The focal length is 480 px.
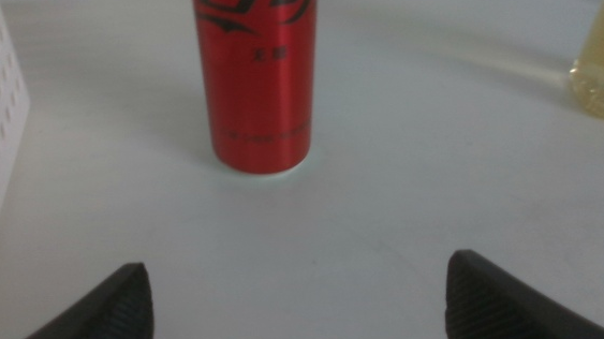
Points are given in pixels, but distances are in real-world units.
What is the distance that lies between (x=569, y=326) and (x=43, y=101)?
33.0 centimetres

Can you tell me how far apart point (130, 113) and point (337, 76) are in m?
0.148

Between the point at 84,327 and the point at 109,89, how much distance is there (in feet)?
0.923

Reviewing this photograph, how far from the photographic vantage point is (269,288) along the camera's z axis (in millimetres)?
215

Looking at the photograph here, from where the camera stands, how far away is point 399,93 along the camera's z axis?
0.342m

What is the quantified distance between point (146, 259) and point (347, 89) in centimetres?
18.7

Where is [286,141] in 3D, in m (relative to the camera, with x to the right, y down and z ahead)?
(-0.008, -0.015, 0.255)

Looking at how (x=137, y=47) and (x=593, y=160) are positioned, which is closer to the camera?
(x=593, y=160)

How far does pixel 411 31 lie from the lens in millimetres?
418

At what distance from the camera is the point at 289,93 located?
23.3 cm

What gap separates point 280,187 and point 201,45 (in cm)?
8.6

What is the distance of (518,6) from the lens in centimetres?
46.4

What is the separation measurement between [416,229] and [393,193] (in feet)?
0.089

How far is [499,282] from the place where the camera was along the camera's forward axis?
97mm

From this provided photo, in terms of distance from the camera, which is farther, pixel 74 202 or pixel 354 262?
pixel 74 202

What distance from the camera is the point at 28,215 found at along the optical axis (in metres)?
0.243

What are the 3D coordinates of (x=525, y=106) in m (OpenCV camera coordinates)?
(0.151, -0.043, 0.335)

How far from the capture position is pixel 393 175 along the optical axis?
275 mm

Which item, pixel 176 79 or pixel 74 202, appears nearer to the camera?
pixel 74 202

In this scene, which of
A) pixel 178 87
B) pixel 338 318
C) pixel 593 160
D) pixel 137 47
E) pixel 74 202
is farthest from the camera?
pixel 137 47

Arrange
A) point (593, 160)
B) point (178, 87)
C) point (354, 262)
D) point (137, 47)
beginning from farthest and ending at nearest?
1. point (137, 47)
2. point (178, 87)
3. point (593, 160)
4. point (354, 262)

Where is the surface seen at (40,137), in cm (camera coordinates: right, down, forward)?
(-15.8, -1.9, 29.1)

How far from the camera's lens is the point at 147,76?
1.152 feet
